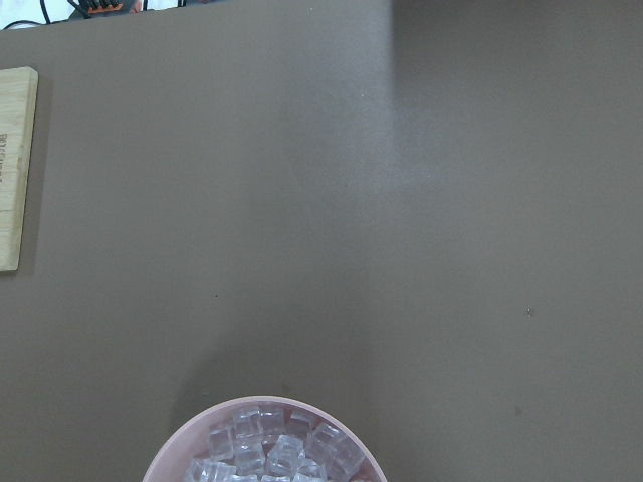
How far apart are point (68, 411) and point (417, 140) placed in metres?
0.45

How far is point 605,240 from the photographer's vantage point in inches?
16.97

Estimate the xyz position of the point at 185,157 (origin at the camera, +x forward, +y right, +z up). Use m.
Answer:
(0.508, -0.150, 0.090)

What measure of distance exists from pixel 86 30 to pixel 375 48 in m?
0.35

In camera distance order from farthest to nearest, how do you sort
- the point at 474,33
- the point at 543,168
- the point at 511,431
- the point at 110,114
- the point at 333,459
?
the point at 110,114, the point at 474,33, the point at 543,168, the point at 511,431, the point at 333,459

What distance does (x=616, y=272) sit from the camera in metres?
0.42

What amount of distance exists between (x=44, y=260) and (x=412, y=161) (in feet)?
1.34

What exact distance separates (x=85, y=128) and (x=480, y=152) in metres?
0.44

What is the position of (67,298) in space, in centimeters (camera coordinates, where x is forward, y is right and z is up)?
(49.3, -27.1, -6.3)

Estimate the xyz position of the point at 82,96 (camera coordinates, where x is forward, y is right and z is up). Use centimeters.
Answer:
(54.2, -28.0, 16.7)

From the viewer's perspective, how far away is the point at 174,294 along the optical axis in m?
0.48

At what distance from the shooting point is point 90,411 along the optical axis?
1.523 feet

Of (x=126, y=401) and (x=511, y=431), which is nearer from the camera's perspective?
(x=511, y=431)

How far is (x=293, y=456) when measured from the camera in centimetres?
37.5

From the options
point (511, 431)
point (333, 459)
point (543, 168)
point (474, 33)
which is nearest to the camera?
point (333, 459)

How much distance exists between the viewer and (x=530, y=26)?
19.08 inches

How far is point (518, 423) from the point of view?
409mm

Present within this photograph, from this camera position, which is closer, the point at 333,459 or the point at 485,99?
the point at 333,459

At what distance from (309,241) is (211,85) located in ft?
0.70

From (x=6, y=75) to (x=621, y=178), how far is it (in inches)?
26.69

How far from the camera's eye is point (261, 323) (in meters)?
0.46

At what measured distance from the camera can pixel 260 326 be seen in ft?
1.50

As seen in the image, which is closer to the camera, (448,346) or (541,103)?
(448,346)
